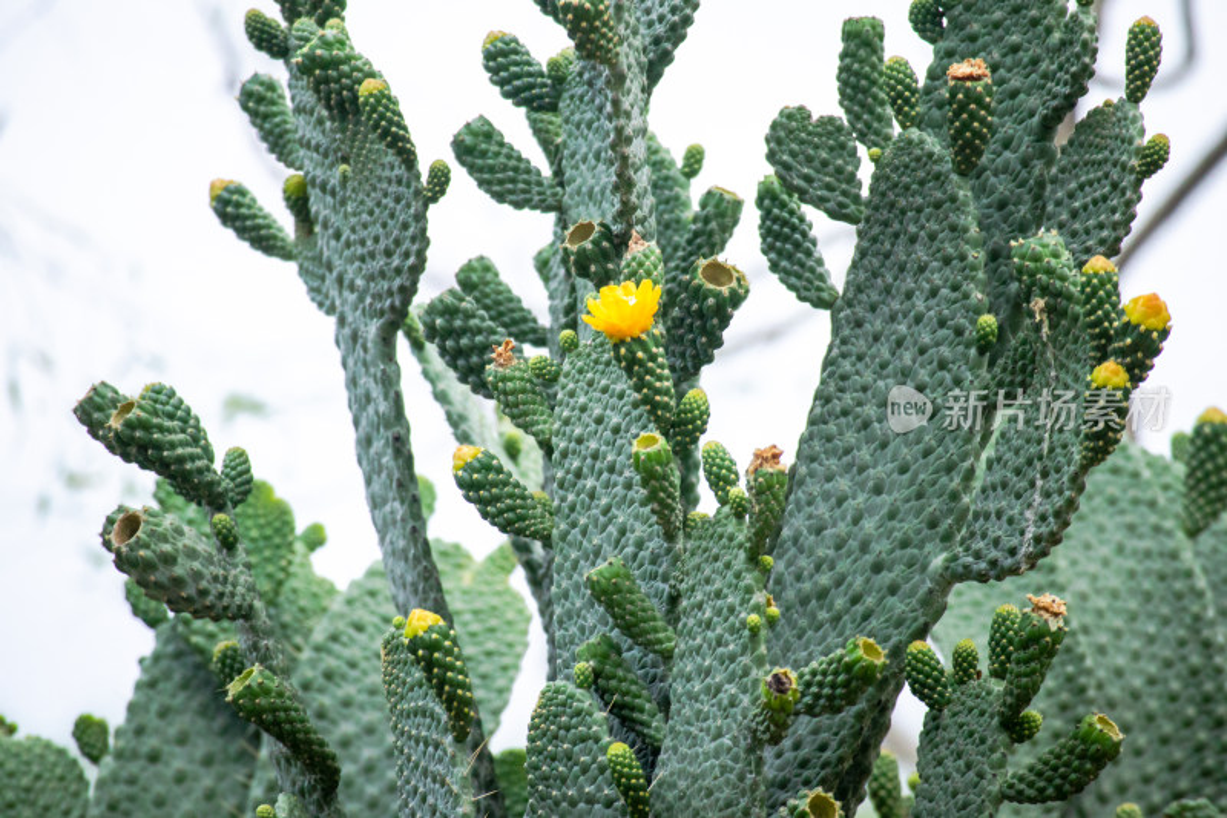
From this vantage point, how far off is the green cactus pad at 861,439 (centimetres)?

77.5 cm.

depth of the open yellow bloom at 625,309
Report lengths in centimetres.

71.2 cm.

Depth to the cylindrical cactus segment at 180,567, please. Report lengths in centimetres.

73.5 cm.

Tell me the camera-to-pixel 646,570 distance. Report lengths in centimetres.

73.7 cm.

